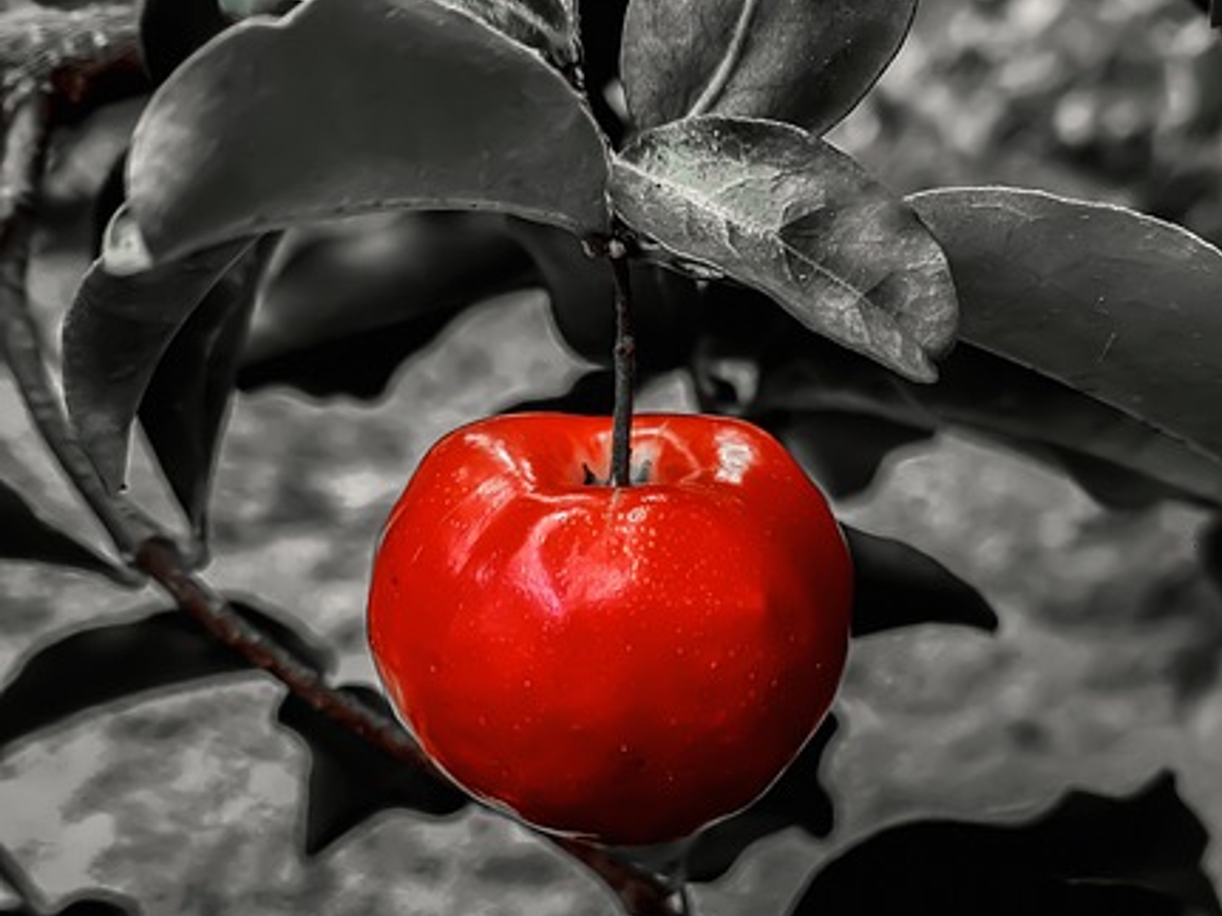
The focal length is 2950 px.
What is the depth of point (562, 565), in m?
0.14
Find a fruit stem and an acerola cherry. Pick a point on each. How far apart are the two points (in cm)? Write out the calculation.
Fruit stem: at (622, 370), depth ~ 14.5 cm
Acerola cherry: at (613, 619), depth ~ 14.0 cm
Offset across the image ~ 1.2 cm
Depth offset = 14.5 - 14.0 = 0.5 cm
Straight-line distance = sqrt(offset across the image**2 + depth offset**2) = sqrt(1.2**2 + 0.5**2) = 1.3 cm
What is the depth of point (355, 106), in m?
0.12
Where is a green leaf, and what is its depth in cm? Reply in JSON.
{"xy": [361, 123], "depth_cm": 12.6}
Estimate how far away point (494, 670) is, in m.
0.14
